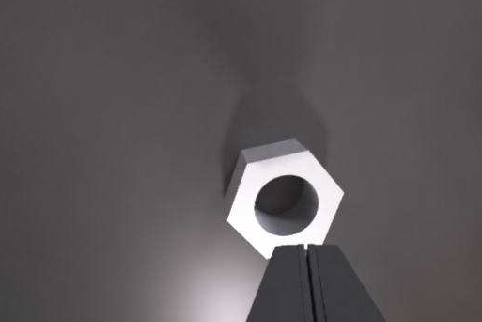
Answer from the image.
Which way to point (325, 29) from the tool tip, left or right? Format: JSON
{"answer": "right"}
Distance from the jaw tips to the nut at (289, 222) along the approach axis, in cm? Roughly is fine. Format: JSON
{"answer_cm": 3}
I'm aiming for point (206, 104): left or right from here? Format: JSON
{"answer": "left"}
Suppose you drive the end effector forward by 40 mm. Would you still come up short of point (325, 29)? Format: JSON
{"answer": true}
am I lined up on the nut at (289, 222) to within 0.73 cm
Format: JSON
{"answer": false}
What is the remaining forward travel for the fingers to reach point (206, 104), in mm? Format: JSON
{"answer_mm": 51}
